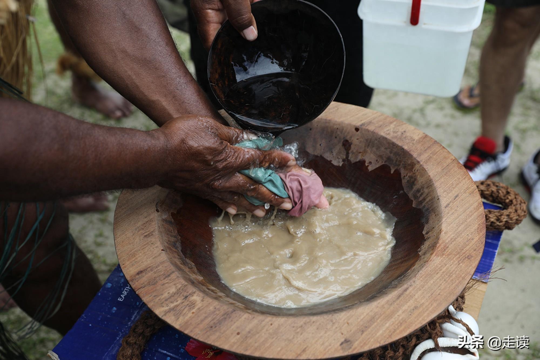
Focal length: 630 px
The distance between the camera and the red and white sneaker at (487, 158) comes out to two hundred five centimetres.
